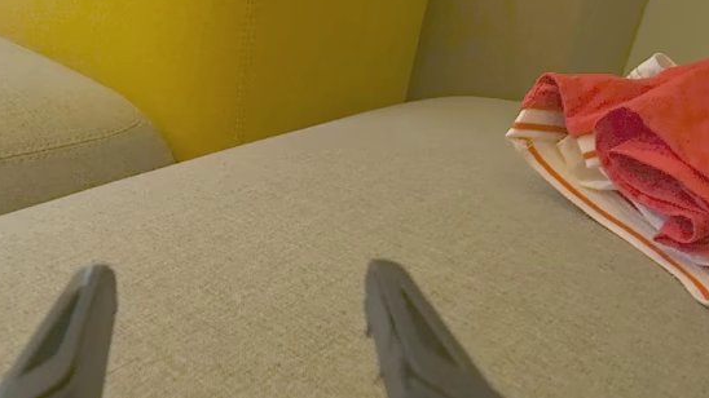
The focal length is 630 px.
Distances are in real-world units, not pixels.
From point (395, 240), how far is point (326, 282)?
52mm

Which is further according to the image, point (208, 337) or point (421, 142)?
point (421, 142)

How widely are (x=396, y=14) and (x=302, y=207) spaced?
446 mm

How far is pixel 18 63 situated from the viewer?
582 mm

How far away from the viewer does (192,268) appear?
0.246m

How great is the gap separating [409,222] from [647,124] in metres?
0.119

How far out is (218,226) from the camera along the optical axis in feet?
0.925

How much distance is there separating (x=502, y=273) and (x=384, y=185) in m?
0.100

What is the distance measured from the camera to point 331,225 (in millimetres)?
298

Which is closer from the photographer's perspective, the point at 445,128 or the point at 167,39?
the point at 445,128

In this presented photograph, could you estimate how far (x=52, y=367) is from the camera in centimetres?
7.5

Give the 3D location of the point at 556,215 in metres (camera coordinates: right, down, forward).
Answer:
(0.103, 0.009, 0.351)

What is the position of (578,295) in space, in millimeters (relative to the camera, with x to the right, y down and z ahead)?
(90, 40, 276)

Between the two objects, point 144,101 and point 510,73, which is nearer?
point 144,101

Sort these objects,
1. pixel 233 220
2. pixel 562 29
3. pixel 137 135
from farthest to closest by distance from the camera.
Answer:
pixel 562 29 → pixel 137 135 → pixel 233 220

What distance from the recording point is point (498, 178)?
39.0 centimetres

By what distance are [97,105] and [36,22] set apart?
0.265 m

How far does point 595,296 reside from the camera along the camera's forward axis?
0.909 feet

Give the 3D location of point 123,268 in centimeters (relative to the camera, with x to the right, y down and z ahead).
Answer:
(-9.1, 2.7, 24.0)

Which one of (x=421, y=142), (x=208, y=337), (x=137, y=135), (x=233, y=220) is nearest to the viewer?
(x=208, y=337)

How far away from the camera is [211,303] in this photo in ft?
0.738

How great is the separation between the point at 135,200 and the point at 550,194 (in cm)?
22.7

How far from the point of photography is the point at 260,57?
583 millimetres
